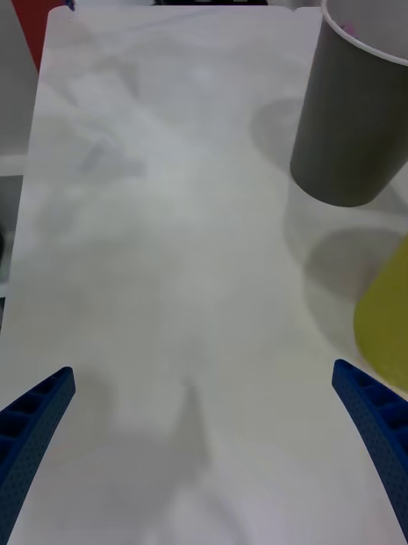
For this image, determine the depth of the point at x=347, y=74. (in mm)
378mm
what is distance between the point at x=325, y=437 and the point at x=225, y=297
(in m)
0.194m
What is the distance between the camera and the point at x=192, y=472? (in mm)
337mm
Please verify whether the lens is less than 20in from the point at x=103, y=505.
yes
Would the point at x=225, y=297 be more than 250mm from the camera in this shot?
yes
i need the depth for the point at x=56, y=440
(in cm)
34.1cm
